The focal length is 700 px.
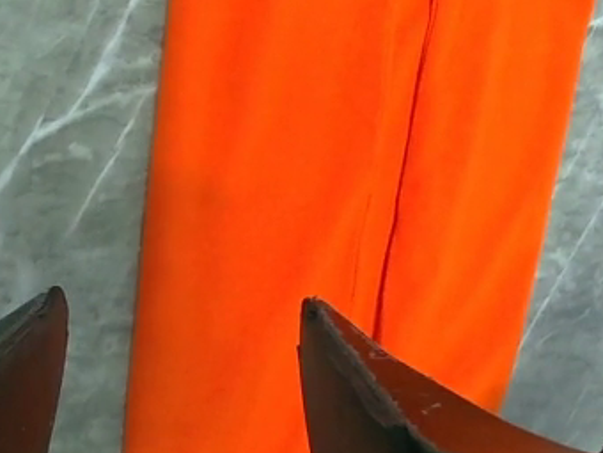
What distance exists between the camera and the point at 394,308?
0.336m

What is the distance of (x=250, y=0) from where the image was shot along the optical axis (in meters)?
0.259

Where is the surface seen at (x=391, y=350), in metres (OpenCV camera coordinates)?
(0.042, 0.059, 0.339)

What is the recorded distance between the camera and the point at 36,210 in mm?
235

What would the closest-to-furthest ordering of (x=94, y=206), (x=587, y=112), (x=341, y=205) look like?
(x=94, y=206)
(x=341, y=205)
(x=587, y=112)

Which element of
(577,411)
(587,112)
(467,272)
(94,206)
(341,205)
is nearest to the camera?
(94,206)

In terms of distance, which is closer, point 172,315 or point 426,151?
point 172,315

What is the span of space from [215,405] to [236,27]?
0.153 metres

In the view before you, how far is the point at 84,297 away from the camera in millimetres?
251

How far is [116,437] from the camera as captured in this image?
271 mm

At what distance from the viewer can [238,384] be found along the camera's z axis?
0.963ft

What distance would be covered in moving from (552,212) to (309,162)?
0.171 m

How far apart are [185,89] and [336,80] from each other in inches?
2.58

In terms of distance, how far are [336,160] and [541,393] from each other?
21.9 centimetres

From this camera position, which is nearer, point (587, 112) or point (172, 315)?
point (172, 315)

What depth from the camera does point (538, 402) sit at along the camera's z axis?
0.425 metres

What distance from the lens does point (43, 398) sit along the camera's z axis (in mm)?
126

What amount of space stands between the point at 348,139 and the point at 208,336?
0.329ft

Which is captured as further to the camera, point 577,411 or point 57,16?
point 577,411

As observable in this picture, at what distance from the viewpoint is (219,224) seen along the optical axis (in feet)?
0.895

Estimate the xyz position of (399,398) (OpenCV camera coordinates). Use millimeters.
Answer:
(13, 22, 93)

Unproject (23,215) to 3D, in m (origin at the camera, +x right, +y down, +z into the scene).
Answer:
(-0.097, -0.004, 0.233)

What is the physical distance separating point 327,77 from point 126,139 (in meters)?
0.086
